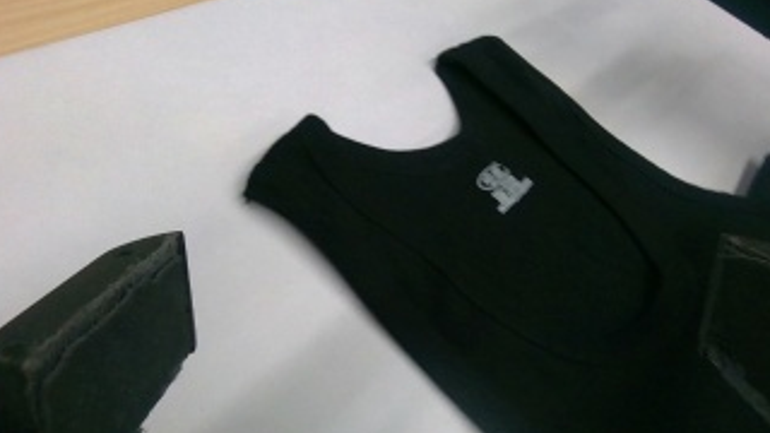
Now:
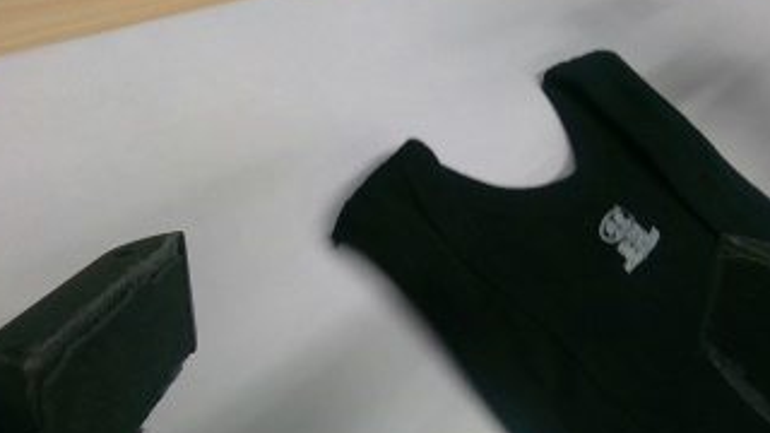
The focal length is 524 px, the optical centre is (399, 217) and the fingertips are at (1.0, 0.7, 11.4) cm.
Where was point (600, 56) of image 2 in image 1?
[485, 41]
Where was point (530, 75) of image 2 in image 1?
[424, 60]
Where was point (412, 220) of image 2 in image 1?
[311, 178]
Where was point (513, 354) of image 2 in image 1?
[397, 278]
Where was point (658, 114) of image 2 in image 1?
[535, 86]
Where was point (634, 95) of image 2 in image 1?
[514, 71]
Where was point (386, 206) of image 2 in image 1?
[288, 169]
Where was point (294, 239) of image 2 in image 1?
[212, 199]
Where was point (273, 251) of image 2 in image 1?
[195, 209]
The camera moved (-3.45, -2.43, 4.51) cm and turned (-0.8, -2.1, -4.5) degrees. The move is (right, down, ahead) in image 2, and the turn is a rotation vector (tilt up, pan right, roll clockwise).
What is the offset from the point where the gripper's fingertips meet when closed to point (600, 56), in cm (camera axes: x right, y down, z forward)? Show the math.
Match in image 1: (485, 41)
Lens distortion: small
Corrected for the turn = (485, 41) rotated by (0.8, 2.1, 4.5) degrees = (519, 40)
Parallax in x = 519 - 600 = -81 px
Pixels from centre = 519 - 399 = 120 px
Depth = (focal length * move right - pixels from centre * move ahead) / parallax = (524 * (-3.45) - 120 * 4.51) / (-81) = (-1807.8 - 541.2) / (-81) = -2349 / (-81) = 29.0 cm
Right of the camera = (x - centre x) * depth / focal length = (600 - 399) * 29.0 / 524 = 11.1 cm
Down from the camera = (y - centre y) * depth / focal length = (56 - 217) * 29.0 / 524 = -8.9 cm
From the fingertips = (right, down, depth) - fingertips = (11.1, -8.9, 29.0) - (1.0, 0.7, 11.4) = (10.1, -9.6, 17.6) cm
Would the fingertips close on that exact spot? no
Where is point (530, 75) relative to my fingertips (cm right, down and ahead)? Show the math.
Match in image 1: (424, 60)
Lens distortion: small
Corrected for the turn = (424, 60) rotated by (0.8, 2.1, 4.5) degrees = (456, 55)
Parallax in x = 456 - 530 = -74 px
Pixels from centre = 456 - 399 = 57 px
Depth = (focal length * move right - pixels from centre * move ahead) / parallax = (524 * (-3.45) - 57 * 4.51) / (-74) = (-1807.8 - 257.07) / (-74) = -2064.87 / (-74) = 27.9 cm
Right of the camera = (x - centre x) * depth / focal length = (530 - 399) * 27.9 / 524 = 7.0 cm
Down from the camera = (y - centre y) * depth / focal length = (75 - 217) * 27.9 / 524 = -7.6 cm
From the fingertips = (right, down, depth) - fingertips = (7.0, -7.6, 27.9) - (1.0, 0.7, 11.4) = (6.0, -8.3, 16.5) cm
Would the fingertips close on that exact spot? no
